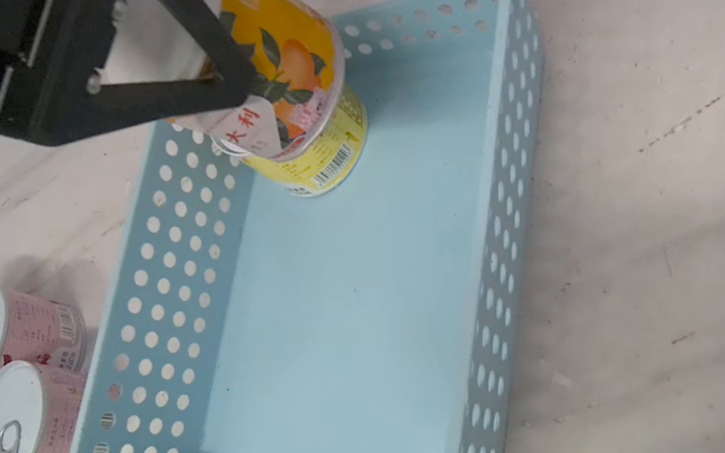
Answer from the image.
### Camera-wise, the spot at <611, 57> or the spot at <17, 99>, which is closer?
The spot at <17, 99>

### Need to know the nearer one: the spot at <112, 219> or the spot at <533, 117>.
The spot at <533, 117>

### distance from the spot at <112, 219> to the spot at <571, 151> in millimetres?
About 360 mm

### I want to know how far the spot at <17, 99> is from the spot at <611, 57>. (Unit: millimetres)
About 269 mm

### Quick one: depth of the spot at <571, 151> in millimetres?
About 308 mm

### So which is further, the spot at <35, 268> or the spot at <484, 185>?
The spot at <35, 268>

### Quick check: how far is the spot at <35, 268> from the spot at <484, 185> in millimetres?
About 448 mm

